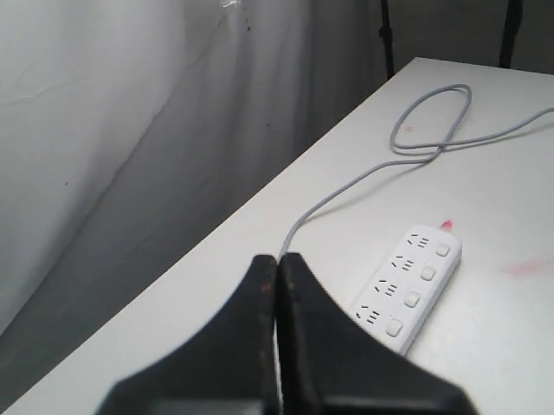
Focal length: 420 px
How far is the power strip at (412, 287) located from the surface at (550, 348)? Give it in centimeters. 14.3
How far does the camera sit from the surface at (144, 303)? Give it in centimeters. 60.4
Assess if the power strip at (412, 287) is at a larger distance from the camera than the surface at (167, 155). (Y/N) N
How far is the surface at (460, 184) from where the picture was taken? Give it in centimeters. 64.1
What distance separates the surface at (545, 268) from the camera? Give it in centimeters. 50.7
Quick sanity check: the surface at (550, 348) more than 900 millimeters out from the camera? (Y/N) N
